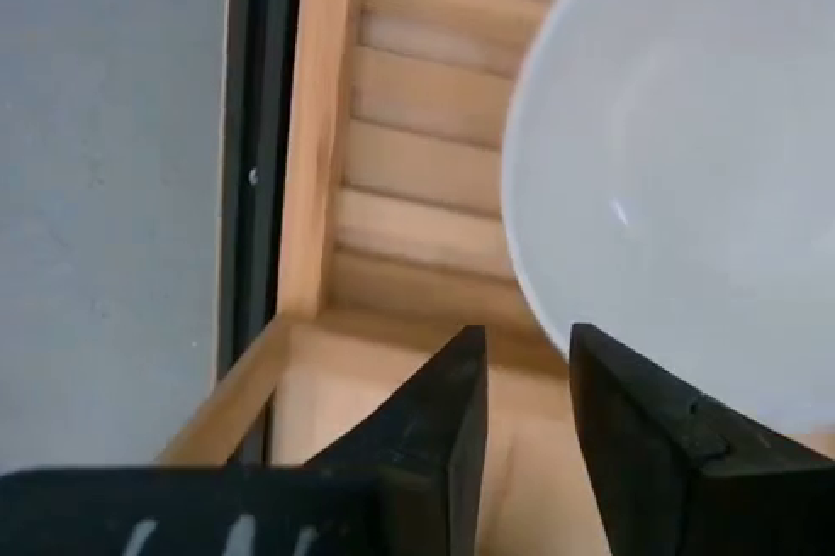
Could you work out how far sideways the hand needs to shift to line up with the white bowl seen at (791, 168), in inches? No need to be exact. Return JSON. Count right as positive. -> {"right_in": 4}
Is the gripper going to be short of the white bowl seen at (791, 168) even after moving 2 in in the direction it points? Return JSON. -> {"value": true}
